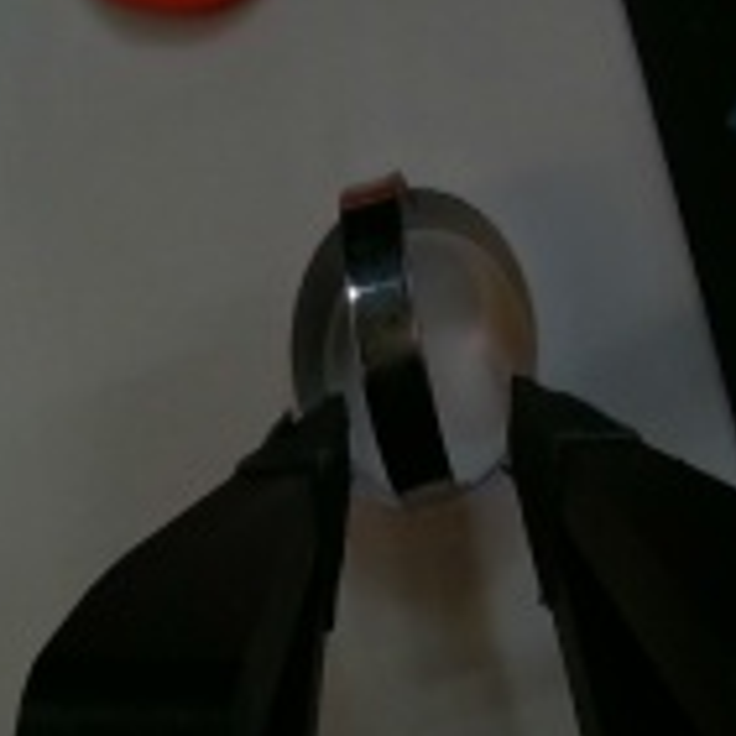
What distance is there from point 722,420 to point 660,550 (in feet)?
0.43

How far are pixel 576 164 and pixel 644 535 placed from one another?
0.14 m

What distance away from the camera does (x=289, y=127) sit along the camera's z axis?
9.19 inches

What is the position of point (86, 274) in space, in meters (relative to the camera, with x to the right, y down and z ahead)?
(-0.083, -0.021, 0.242)

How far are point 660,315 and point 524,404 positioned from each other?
9.1cm

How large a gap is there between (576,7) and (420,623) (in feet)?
0.43

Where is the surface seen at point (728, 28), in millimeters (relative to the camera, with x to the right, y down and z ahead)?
(95, -67, 211)

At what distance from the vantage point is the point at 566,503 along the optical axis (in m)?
0.11

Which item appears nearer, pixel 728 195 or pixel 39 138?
pixel 728 195

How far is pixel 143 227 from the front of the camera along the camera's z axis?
0.787ft

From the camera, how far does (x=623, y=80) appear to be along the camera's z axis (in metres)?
0.22

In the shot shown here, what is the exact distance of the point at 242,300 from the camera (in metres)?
0.23

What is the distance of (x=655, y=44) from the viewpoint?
0.21 meters

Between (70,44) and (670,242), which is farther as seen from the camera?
(70,44)

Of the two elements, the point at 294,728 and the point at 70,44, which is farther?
the point at 70,44

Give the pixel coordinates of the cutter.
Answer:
[414,300]

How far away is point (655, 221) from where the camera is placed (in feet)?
0.69

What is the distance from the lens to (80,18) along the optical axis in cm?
24.9
